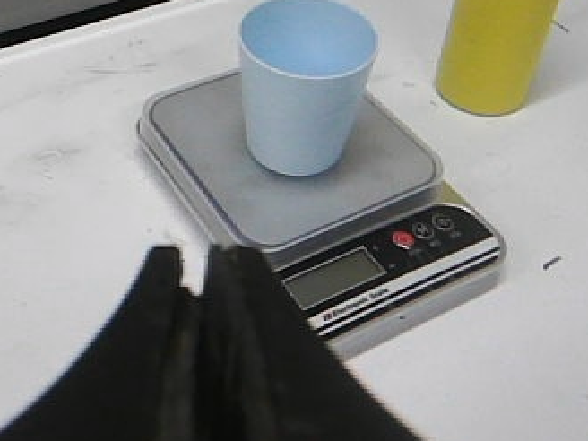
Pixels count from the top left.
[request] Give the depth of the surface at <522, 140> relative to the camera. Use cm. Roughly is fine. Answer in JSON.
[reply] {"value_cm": 61}
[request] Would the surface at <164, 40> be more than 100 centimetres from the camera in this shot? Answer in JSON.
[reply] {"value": false}
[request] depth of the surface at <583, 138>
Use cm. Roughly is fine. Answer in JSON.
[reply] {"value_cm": 61}
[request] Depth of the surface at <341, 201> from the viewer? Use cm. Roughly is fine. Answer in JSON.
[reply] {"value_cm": 50}
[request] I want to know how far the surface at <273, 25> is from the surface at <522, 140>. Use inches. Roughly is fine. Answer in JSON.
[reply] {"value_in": 8}
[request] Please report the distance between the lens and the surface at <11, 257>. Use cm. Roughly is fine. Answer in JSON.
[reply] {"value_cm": 50}
